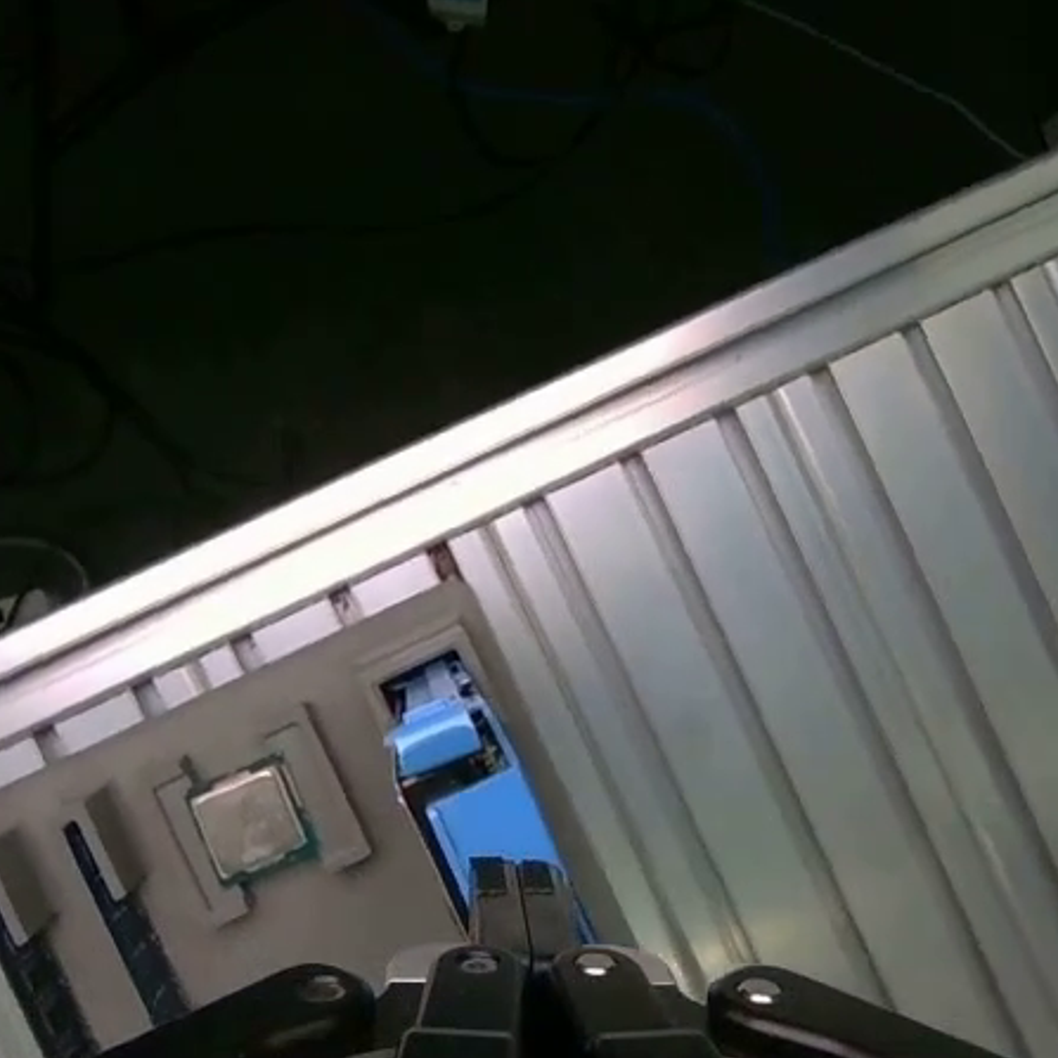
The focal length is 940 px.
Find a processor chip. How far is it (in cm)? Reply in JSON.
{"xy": [252, 824], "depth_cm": 32.4}
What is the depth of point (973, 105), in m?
1.209
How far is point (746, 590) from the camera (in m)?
0.352
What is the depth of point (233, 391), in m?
1.162
